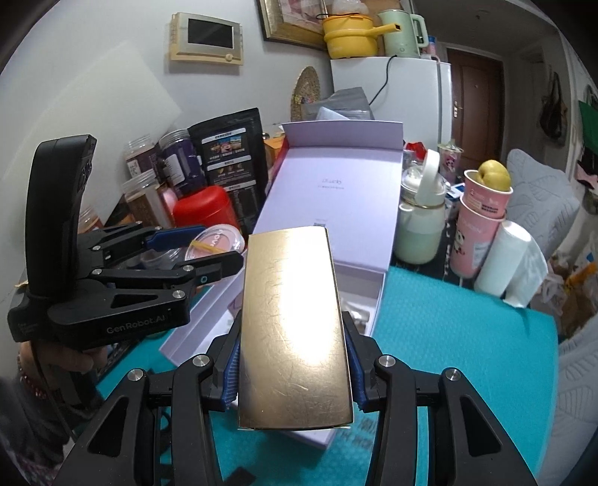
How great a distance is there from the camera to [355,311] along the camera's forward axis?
0.314m

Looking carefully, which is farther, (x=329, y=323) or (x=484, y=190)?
(x=484, y=190)

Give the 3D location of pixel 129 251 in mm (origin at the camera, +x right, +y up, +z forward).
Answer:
(-137, 3, 156)

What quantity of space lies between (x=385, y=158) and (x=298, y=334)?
0.358 m

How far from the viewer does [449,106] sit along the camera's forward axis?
599 mm

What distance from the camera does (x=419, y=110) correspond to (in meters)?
0.682

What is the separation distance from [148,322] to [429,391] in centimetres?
12.9

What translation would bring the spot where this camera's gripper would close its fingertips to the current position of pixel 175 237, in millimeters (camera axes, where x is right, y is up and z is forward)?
(-106, 53, 55)

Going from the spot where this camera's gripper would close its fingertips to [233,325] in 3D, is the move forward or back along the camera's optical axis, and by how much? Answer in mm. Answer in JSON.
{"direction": "back", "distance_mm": 27}

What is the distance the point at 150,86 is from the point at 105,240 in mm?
398

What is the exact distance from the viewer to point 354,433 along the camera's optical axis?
18.7cm

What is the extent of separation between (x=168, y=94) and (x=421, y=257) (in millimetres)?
605

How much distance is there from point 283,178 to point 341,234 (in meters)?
0.161

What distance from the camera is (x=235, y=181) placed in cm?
41.3

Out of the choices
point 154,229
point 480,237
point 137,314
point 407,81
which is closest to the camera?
point 137,314

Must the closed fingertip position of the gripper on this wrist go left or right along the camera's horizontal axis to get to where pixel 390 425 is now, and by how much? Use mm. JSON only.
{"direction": "right", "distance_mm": 25}

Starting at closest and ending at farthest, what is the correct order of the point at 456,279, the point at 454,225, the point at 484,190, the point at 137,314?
the point at 137,314
the point at 484,190
the point at 456,279
the point at 454,225

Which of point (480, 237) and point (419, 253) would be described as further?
point (419, 253)

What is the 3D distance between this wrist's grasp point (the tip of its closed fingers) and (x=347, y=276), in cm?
20.7

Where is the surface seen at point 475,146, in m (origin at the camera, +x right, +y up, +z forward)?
(2.729, 1.643, 2.368)

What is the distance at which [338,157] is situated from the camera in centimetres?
38.2

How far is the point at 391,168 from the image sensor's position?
0.336 meters

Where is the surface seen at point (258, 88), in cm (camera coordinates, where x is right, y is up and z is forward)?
(-11.4, 53.8, 59.3)

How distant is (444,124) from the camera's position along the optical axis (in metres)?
0.657

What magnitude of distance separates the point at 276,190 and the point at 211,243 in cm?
23.8

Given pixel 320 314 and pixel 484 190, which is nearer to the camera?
pixel 320 314

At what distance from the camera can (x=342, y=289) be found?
1.121 feet
